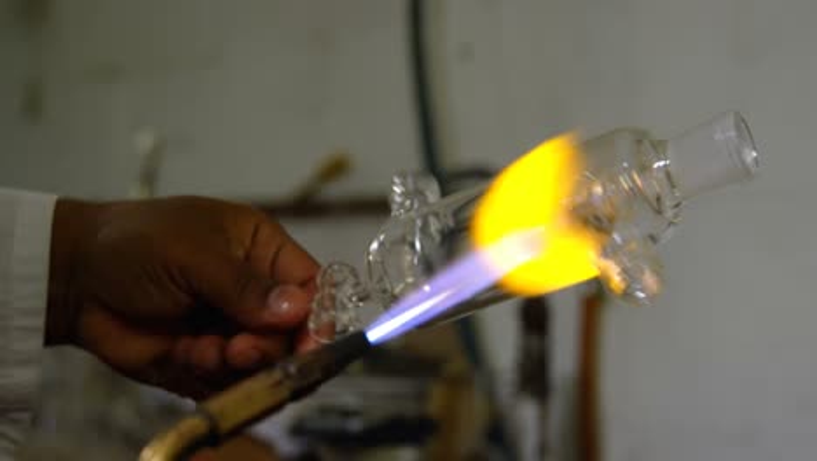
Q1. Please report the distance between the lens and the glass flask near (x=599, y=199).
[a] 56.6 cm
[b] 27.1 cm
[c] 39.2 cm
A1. [a] 56.6 cm

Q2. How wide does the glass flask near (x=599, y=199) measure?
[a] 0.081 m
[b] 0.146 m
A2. [a] 0.081 m

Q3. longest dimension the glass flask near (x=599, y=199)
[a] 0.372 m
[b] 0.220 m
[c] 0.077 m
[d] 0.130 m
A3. [b] 0.220 m

